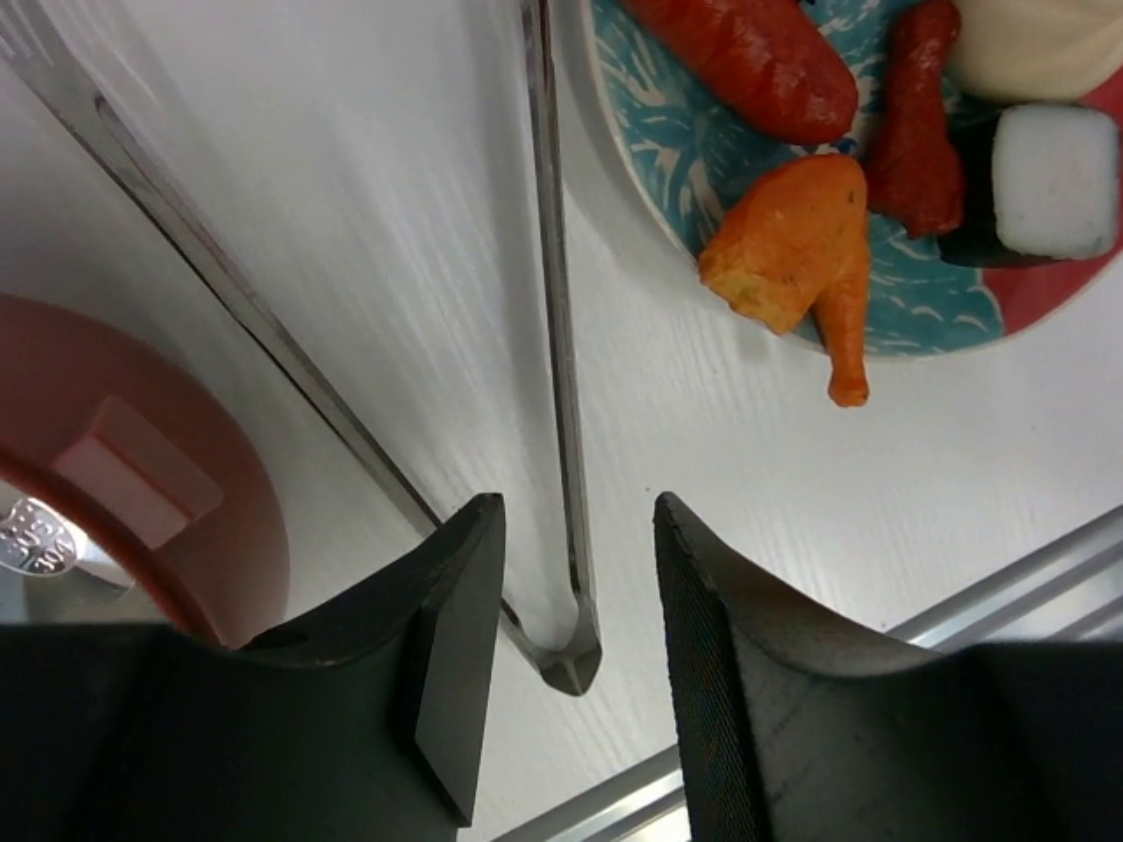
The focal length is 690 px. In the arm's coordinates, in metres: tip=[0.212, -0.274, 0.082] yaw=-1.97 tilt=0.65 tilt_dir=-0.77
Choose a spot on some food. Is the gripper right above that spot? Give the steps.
Food: pixel (758, 53)
Spot straight below the gripper: (518, 426)
Gap right in the image ~ 0.054 m
Gap up in the image ~ 0.099 m
Image right, in the arm's axes = (cos(yaw), sin(yaw)) = (cos(-1.97), sin(-1.97)) = (-0.389, -0.921)
Image up, in the arm's axes = (-sin(yaw), cos(yaw)) = (0.921, -0.389)
Move = gap right * image right + gap up * image up = 0.054 * (-0.389, -0.921) + 0.099 * (0.921, -0.389) = (0.070, -0.088) m
New position = tip + move = (0.212, -0.274) + (0.070, -0.088) = (0.282, -0.362) m
Distance to move = sqrt(0.070**2 + (-0.088)**2) = 0.112 m
Lined up (within 0.02 m)? 0.112 >= 0.02, so no
